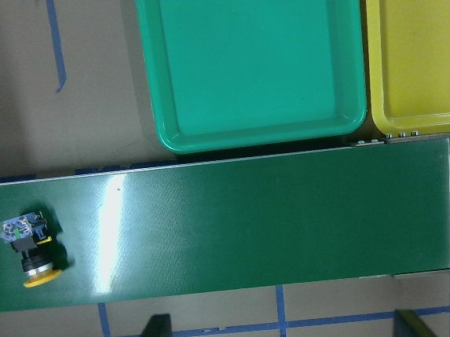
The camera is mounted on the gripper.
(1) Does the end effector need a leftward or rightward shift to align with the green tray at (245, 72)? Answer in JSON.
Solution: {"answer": "left"}
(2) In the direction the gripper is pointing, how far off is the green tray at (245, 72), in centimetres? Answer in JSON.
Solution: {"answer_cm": 30.9}
